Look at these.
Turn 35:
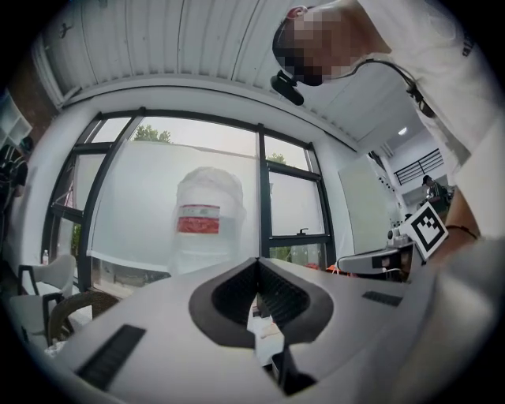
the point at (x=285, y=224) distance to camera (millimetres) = 1163
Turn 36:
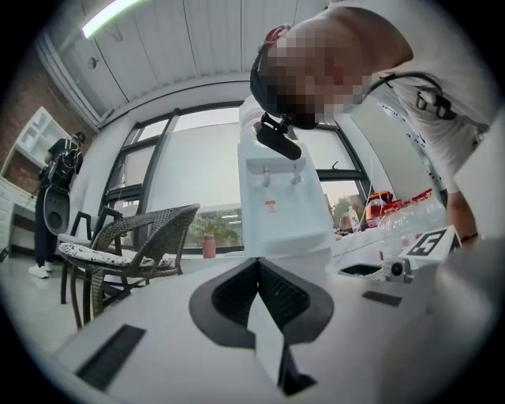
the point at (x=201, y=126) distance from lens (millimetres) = 1461
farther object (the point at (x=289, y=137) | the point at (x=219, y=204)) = point at (x=289, y=137)
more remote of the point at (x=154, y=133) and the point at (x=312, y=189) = point at (x=154, y=133)
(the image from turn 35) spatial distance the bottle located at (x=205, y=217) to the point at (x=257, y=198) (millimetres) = 808
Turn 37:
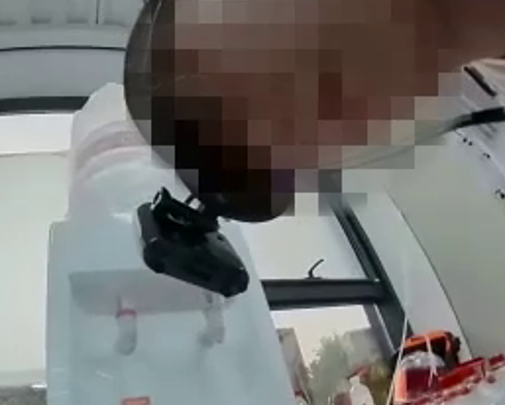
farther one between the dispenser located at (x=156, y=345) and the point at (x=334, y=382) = point at (x=334, y=382)
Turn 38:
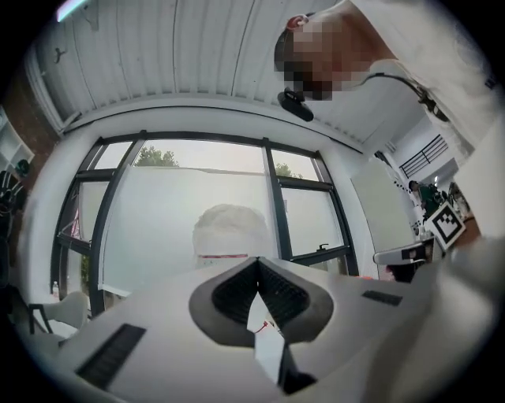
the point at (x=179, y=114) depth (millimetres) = 1058
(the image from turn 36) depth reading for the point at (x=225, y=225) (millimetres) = 1031
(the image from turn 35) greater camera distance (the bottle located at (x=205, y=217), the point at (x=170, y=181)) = point at (x=170, y=181)
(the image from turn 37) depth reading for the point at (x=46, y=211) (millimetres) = 1121
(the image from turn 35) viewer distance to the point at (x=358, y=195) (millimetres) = 1033
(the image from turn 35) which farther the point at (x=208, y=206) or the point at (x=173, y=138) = point at (x=173, y=138)
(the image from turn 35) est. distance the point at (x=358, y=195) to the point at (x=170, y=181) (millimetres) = 1880
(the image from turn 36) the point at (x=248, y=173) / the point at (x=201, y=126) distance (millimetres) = 1611
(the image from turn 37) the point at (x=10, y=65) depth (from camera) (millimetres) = 1479
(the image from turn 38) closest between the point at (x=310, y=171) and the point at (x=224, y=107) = point at (x=224, y=107)
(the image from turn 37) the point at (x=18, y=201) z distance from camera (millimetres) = 1103
